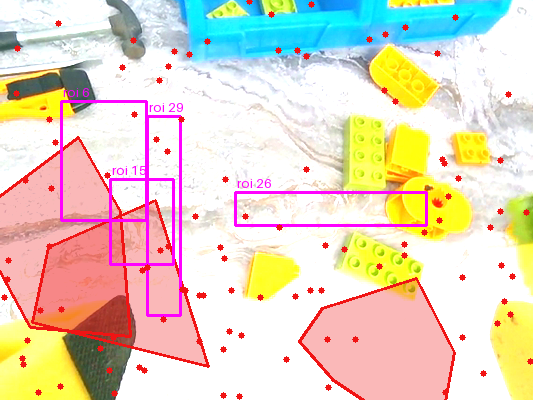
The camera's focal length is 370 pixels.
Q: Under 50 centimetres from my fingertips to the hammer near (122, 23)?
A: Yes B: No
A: A
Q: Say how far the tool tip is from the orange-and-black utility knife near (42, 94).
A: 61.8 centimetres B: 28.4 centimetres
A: B
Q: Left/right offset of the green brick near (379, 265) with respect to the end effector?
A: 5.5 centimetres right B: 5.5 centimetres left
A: A
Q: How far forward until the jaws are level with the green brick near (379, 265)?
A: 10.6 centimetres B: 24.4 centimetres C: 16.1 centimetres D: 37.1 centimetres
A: C
